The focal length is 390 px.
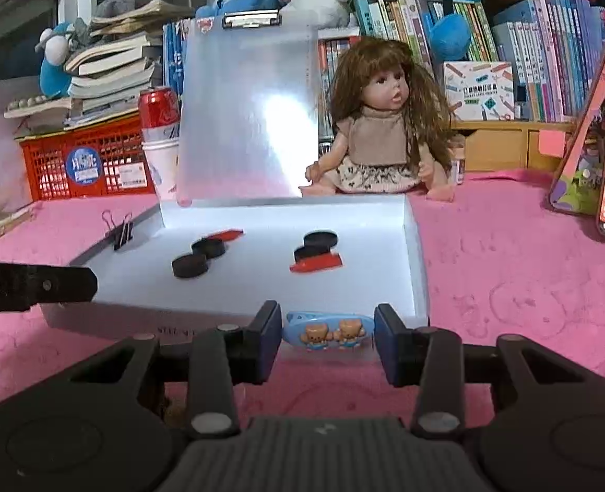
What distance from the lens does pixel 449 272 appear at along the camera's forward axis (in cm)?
31.7

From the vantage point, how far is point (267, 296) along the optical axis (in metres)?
0.30

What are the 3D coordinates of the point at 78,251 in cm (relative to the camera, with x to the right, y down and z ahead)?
(-28.3, 1.1, 43.3)

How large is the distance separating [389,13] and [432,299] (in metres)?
0.52

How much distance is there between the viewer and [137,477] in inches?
1.75

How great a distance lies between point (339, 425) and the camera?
0.06 meters

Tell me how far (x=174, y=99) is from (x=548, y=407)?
2.038 ft

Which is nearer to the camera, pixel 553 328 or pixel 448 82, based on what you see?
pixel 553 328

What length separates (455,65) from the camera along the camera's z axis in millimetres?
530

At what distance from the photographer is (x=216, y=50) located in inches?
22.74

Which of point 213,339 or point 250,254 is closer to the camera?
point 213,339

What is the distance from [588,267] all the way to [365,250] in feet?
0.70

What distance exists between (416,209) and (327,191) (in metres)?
0.13

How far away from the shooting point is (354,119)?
0.53 meters

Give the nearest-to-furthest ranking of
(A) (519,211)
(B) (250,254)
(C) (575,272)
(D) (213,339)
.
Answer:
1. (D) (213,339)
2. (C) (575,272)
3. (B) (250,254)
4. (A) (519,211)

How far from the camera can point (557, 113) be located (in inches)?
20.84

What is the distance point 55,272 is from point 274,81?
1.654 ft

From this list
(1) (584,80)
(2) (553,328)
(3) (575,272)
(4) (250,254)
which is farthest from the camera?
(1) (584,80)

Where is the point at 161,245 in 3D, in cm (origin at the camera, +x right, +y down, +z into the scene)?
(-15.8, 0.1, 41.6)

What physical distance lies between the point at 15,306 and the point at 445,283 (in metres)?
0.29

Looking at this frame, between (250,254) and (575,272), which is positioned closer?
(575,272)

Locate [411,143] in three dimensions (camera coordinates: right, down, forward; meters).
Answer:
(0.149, -0.140, 0.510)

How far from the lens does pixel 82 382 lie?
0.231 ft
